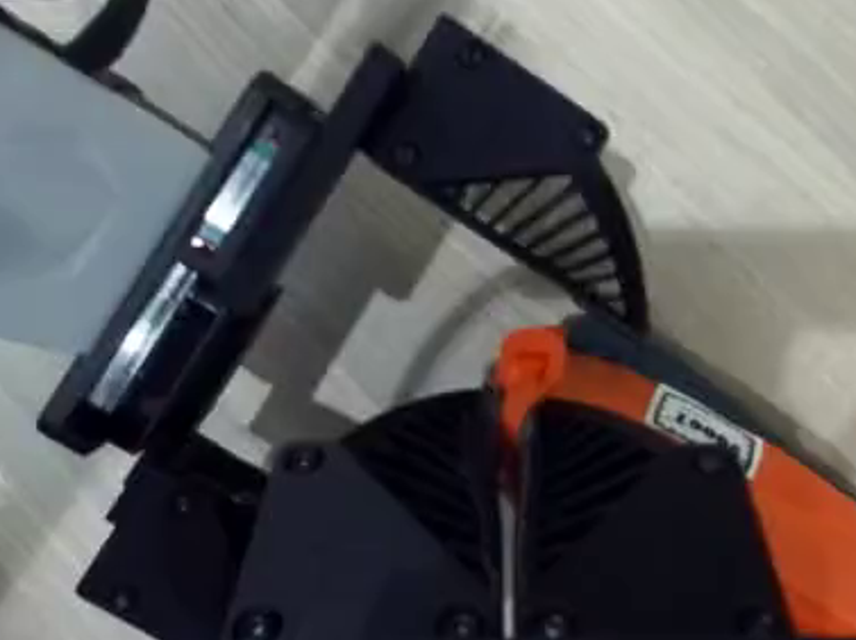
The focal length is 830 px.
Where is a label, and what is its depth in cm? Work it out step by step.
Pixel: (680, 414)
Opposite edges: (653, 401), (758, 458)
Apparent size = √((758 − 653)² + (458 − 401)²) = 119 px
Physical size ≈ 3.5 cm
Depth = focal length × physical size / apparent size = 830 × 3.5 / 119 = 24.4 cm
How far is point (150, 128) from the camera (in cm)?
17.5
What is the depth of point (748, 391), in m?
0.302
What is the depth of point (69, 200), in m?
0.166
